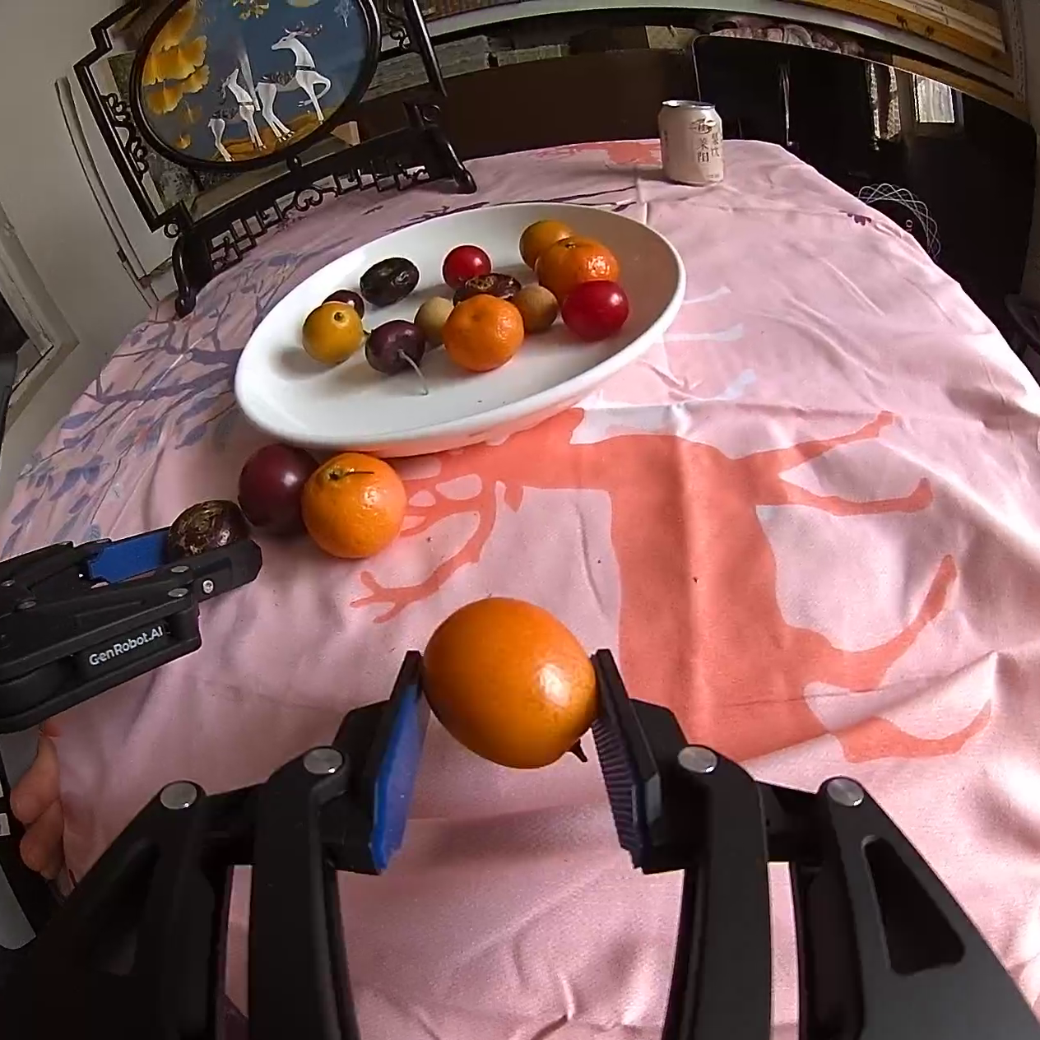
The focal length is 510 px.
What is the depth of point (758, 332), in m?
0.224
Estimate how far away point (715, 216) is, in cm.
31.3
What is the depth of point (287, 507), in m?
0.192
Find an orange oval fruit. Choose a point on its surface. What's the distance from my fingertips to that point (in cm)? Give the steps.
Where the fingertips would meet: pixel (516, 676), depth ≈ 12.9 cm
Orange oval fruit: pixel (508, 677), depth ≈ 10.0 cm
Ahead = object depth − fingertip depth = 10.0 − 12.9 = -2.9 cm
Right of the fingertips ≈ -0.2 cm
Down from the fingertips ≈ -0.8 cm
Straight-line distance = √(ahead² + right² + down²) = √((-2.9)² + (-0.2)² + (-0.8)²) = 3.0 cm
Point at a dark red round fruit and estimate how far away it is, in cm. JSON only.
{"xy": [594, 309], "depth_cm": 22.0}
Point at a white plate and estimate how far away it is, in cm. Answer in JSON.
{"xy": [347, 406], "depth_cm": 24.5}
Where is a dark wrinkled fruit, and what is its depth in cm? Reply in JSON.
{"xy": [388, 280], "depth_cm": 29.1}
